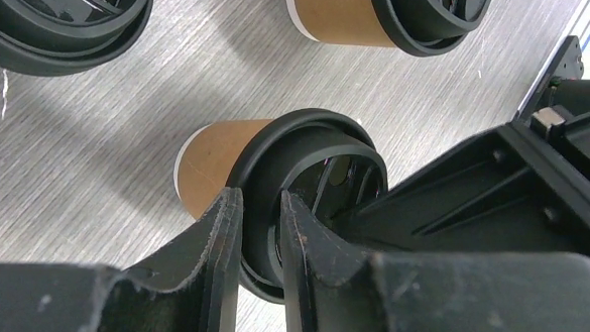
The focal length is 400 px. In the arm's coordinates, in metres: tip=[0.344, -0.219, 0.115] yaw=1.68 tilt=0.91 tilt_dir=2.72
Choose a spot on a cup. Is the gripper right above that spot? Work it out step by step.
Cup: pixel (209, 175)
Going straight down, the gripper lands at: (254, 194)
Gap right in the picture ~ 0.001 m
Gap up in the picture ~ 0.001 m
Picture right, in the arm's axes = (cos(yaw), sin(yaw)) = (cos(1.68), sin(1.68)) = (-0.109, 0.994)
Picture up, in the arm's axes = (-sin(yaw), cos(yaw)) = (-0.994, -0.109)
Move = gap right * picture right + gap up * picture up = 0.001 * (-0.109, 0.994) + 0.001 * (-0.994, -0.109) = (-0.001, 0.001) m
New position = tip + move = (0.344, -0.219) + (-0.001, 0.001) = (0.343, -0.218) m
Length of the move = sqrt((-0.001)**2 + 0.001**2) = 0.001 m
Lined up (within 0.02 m)? 0.001 < 0.02, so yes
